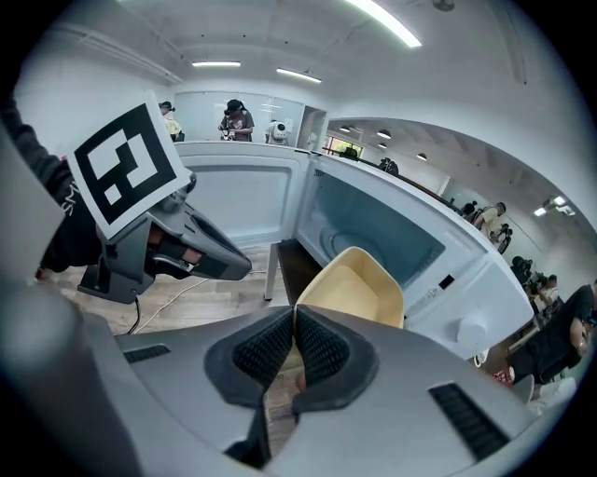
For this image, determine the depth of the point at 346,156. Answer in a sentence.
The estimated depth of the point at 346,156 from the camera is 103.3in.
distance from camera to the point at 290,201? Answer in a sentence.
In camera coordinates, the point at 290,201 has a depth of 12.8in.
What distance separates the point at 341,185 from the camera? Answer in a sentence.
Relative to the camera, the point at 341,185 sits at a depth of 15.5in.
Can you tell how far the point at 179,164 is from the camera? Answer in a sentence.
The distance between the lens and the point at 179,164 is 2.5in.
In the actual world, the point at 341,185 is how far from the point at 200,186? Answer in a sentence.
Between the point at 341,185 and the point at 200,186, the distance is 14.2in.
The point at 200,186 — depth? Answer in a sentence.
The distance between the camera and the point at 200,186 comes out to 8.7in.
